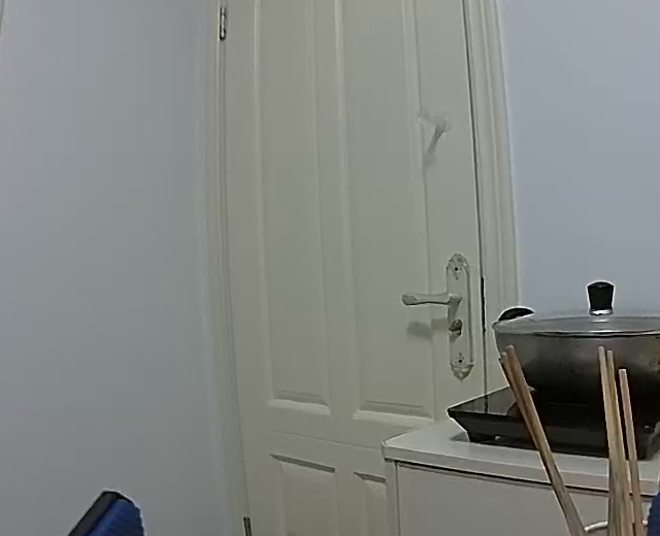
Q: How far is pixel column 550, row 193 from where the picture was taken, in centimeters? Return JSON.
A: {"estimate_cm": 115.8}
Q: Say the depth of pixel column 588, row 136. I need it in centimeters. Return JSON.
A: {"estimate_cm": 110.2}
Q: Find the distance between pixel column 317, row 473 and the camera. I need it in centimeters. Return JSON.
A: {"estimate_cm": 160.9}
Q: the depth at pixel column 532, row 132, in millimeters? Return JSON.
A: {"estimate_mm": 1182}
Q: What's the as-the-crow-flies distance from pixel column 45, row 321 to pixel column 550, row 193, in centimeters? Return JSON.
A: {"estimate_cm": 123.8}
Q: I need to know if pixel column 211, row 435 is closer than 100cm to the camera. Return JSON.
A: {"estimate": false}
